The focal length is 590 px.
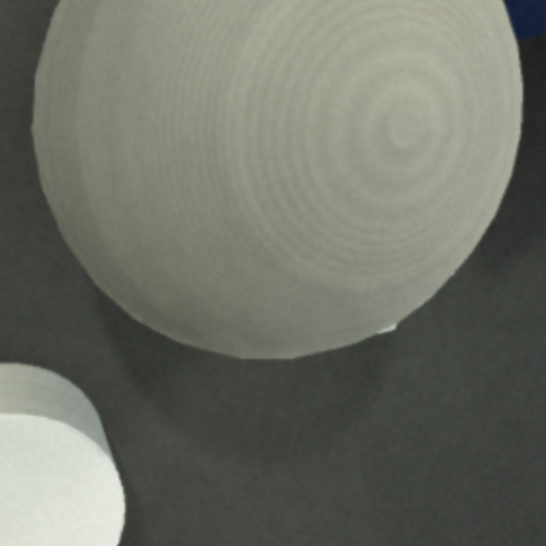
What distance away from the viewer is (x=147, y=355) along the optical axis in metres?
0.123

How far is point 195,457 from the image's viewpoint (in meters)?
0.134

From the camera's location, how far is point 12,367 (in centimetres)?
10.9

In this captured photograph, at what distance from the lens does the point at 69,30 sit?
0.208 ft

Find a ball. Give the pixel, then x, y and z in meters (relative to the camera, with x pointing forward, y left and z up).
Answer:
(277,108), at (0.056, 0.000, 0.015)

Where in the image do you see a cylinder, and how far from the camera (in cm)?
(0, 496), 9.1 cm

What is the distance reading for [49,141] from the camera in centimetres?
6.7

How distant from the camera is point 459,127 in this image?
6.3 cm

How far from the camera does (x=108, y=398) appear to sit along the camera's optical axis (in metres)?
0.122
